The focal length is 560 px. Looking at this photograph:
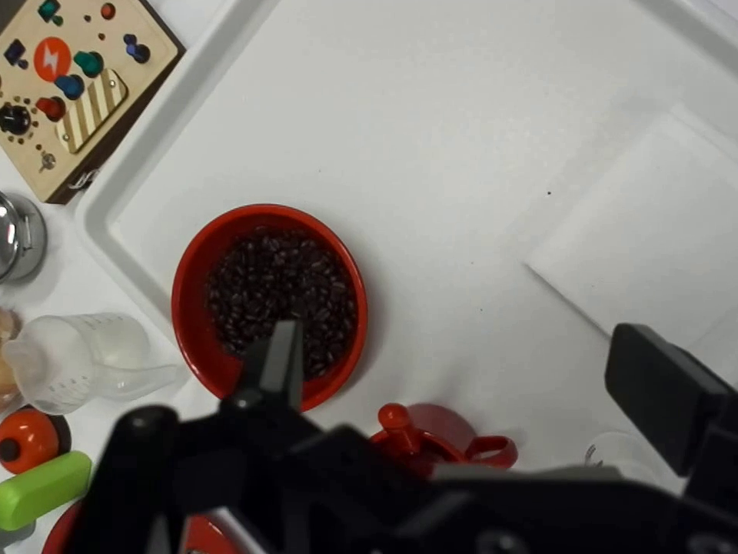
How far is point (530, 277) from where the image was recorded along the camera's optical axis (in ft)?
1.41

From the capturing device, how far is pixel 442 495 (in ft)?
0.28

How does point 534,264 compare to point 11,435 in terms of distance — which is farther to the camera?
point 11,435

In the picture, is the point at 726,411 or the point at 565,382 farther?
the point at 565,382

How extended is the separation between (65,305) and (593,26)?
1.703 ft

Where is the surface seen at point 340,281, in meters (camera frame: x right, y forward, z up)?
(-0.022, 0.439, -0.003)

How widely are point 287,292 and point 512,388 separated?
0.19m

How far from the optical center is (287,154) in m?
0.47

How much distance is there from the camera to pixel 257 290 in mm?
463

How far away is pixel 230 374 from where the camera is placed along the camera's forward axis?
46.6cm

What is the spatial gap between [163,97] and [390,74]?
0.19 meters

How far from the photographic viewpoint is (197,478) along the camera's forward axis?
10.9cm

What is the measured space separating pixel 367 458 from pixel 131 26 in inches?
19.54

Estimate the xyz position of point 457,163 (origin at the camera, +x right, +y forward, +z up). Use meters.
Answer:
(0.068, 0.438, 0.087)

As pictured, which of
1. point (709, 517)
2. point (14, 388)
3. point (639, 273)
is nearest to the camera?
point (709, 517)

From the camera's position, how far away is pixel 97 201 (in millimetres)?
496

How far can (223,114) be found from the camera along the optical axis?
1.593 ft

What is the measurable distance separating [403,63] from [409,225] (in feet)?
0.42

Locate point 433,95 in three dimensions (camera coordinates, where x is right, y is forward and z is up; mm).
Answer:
(50, 441, 141)

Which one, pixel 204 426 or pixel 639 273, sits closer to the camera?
pixel 204 426

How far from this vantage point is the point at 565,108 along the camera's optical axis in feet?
1.37

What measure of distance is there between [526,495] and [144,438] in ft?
0.22

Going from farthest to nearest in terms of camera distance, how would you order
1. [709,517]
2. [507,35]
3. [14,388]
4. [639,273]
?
[14,388]
[507,35]
[639,273]
[709,517]
